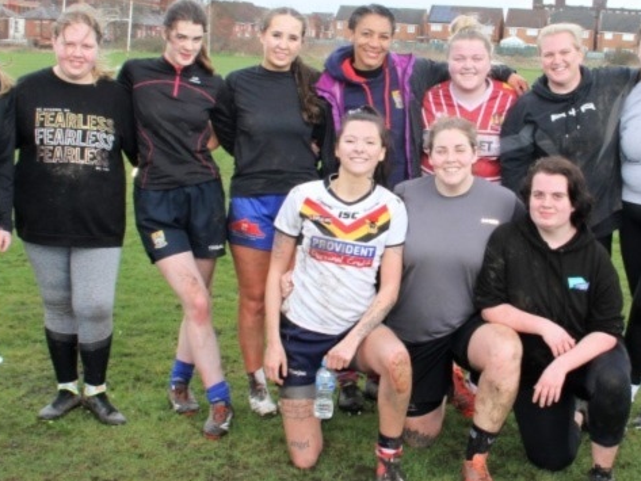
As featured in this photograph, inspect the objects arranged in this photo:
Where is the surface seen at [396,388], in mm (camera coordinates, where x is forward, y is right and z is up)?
(4480, 352, -682)

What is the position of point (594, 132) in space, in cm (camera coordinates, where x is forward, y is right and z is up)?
(495, 142, 56)

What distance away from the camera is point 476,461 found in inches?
173

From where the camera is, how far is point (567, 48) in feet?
16.0

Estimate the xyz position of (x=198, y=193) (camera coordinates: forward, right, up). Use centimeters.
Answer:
(514, -63, 25)

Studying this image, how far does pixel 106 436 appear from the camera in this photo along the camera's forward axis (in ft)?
16.4

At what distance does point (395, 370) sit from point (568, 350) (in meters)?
0.79

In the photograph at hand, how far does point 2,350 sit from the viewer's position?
6.38 m

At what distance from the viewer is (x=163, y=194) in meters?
5.08

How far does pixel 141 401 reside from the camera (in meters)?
5.53

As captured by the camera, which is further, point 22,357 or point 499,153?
point 22,357

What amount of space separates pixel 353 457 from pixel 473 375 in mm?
720

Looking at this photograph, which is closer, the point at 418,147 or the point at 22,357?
the point at 418,147

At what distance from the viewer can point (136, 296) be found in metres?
7.84

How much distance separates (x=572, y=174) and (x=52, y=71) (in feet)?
8.69

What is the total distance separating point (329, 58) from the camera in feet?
17.5

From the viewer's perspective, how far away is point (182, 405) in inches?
212

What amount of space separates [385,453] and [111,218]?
1828 millimetres

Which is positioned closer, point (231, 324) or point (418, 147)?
point (418, 147)

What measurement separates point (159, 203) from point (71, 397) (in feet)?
3.81

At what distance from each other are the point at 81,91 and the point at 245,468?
2.04 meters
